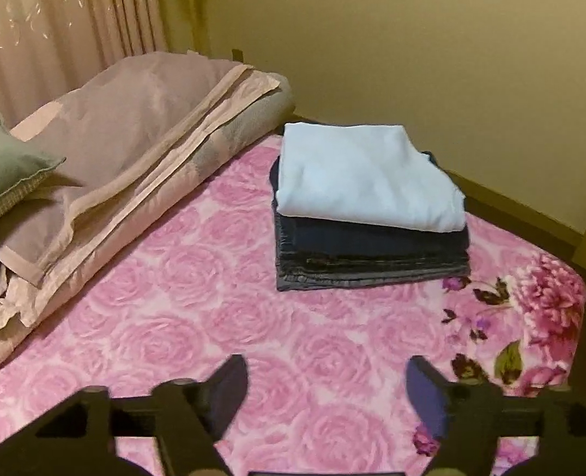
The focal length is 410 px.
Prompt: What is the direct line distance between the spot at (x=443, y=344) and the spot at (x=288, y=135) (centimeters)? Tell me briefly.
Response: Approximately 43.2cm.

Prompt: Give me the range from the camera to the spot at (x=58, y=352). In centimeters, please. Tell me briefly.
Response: It's 61.4cm away.

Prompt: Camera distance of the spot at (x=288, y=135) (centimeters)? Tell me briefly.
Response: Somewhere near 68.8cm.

